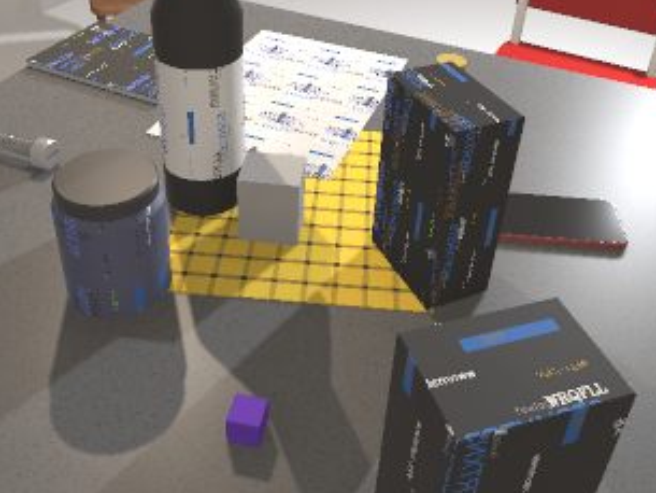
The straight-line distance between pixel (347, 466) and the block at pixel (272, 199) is twenty-three centimetres.
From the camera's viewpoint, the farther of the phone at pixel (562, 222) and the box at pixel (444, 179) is the phone.
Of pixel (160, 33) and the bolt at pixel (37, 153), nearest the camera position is pixel (160, 33).
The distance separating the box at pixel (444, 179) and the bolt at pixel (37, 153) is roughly forty-one centimetres.
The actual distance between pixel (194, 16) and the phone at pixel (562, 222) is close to thirty-eight centimetres.
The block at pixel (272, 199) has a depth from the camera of sixty-four centimetres.
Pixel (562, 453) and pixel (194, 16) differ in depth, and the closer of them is pixel (562, 453).
